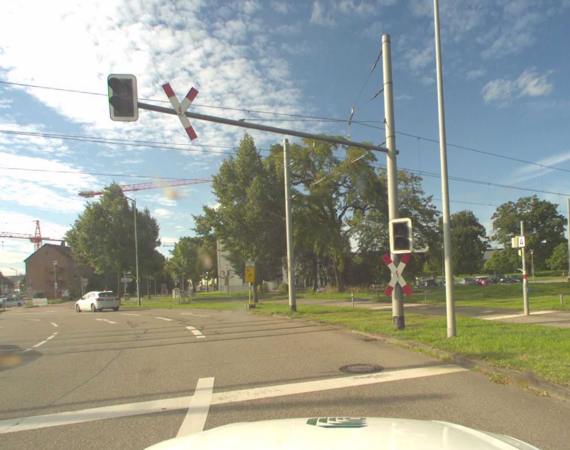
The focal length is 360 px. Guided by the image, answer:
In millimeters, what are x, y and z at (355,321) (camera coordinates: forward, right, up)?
(12752, 2589, -3475)

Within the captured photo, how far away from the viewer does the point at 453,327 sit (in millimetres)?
9350

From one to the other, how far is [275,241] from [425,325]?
14.2 m

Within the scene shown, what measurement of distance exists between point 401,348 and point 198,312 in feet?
57.9

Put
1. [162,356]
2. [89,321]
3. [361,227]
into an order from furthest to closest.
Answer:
[361,227], [89,321], [162,356]

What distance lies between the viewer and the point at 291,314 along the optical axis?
16.6 m

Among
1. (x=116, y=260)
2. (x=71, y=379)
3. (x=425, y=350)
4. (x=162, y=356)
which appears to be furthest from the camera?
(x=116, y=260)

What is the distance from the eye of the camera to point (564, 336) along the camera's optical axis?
278 inches

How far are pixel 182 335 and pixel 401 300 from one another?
14835 mm

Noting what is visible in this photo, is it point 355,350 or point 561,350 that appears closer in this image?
point 561,350

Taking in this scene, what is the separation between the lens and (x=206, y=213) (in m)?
26.8

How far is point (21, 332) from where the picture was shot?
14.9 meters

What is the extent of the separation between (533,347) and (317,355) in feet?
13.9

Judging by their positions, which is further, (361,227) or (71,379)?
(361,227)

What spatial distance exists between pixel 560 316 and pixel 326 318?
8.40 m

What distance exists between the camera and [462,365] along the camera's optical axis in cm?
569

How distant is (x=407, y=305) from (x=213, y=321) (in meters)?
10.7

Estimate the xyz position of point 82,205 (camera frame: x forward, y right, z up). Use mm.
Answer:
(38610, -19178, 1551)

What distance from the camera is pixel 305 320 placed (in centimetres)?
1474

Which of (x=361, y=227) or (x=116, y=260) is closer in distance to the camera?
(x=116, y=260)

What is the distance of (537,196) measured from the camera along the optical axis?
6627 centimetres

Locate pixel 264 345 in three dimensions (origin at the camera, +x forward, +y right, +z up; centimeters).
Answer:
(884, -50, -296)

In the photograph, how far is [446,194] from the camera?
28.3ft
